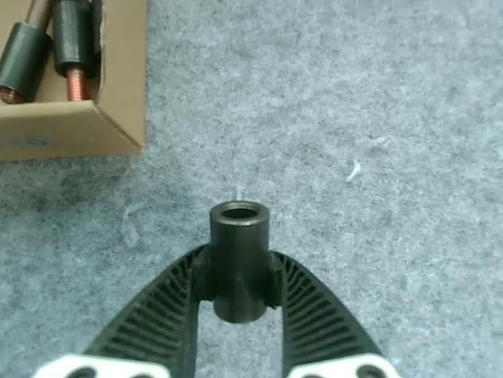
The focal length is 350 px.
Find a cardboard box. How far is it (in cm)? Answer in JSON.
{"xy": [49, 127], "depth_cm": 14.1}
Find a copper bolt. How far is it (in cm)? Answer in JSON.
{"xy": [75, 75], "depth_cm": 17.3}
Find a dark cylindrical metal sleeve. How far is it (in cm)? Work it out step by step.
Pixel: (240, 224)
Edges: (238, 201), (241, 322)
Size in the image = √((241 - 238)² + (322 - 201)²) = 121 px
Physical size ≈ 3.9 cm
Depth = focal length × physical size / size in the image = 350 × 3.9 / 121 = 11.3 cm
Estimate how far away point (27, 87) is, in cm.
17.1
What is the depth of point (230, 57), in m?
0.187
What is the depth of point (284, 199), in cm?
17.2
